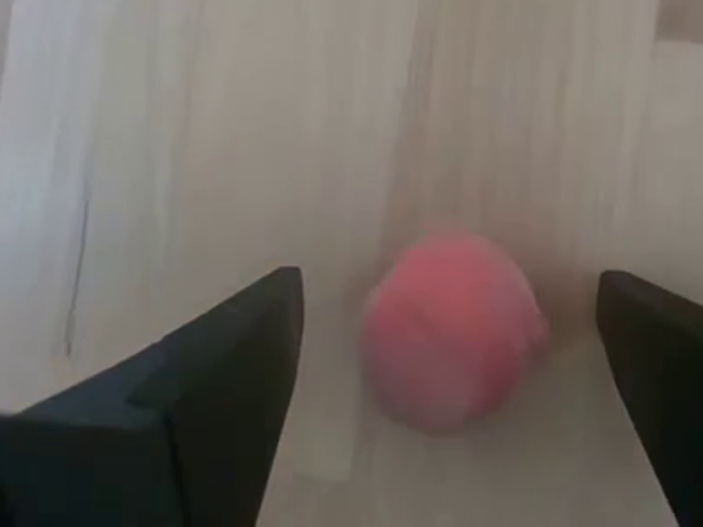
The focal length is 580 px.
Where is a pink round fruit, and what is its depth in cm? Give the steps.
Location: (455, 330)
Edge pixels: (382, 283), (514, 385)
Size in pixels = sqrt((514 - 382)^2 + (385 - 283)^2) = 167 px
Real size ≈ 2.7 cm
Distance from the camera = focal length * real size / size in pixels = 580 * 2.7 / 167 = 9.4 cm
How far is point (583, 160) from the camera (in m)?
0.11
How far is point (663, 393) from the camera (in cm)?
8.5
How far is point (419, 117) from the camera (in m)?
0.11
